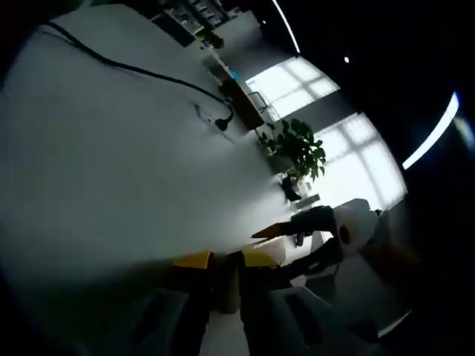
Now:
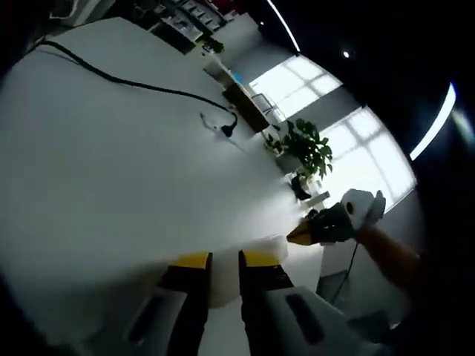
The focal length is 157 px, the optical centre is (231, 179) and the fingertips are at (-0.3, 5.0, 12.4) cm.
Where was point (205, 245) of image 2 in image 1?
[200, 244]
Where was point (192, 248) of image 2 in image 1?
[188, 246]
